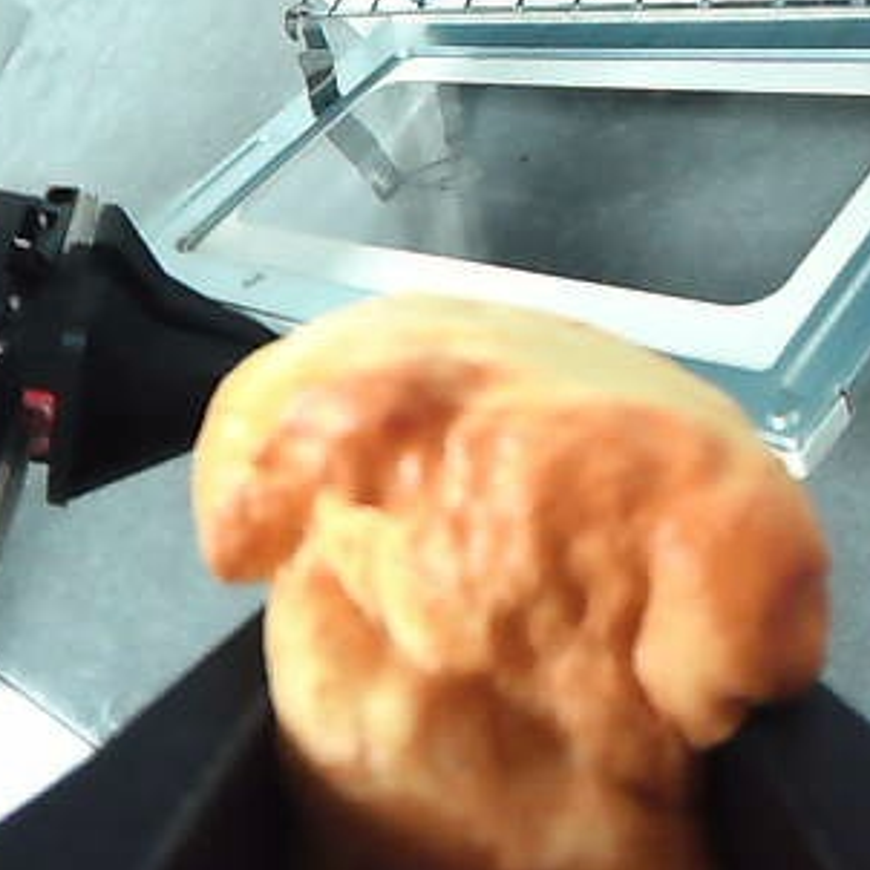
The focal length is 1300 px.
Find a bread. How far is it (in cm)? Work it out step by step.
Location: (508, 592)
Opposite edges: (199, 532), (734, 732)
Apparent size = sqrt((734 - 199)^2 + (732 - 532)^2) = 571 px
Actual size: about 3.9 cm
Distance = focal length * actual size / apparent size = 1300 * 3.9 / 571 = 8.9 cm
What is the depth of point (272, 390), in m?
0.093
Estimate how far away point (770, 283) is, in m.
0.401
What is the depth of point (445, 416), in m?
0.090
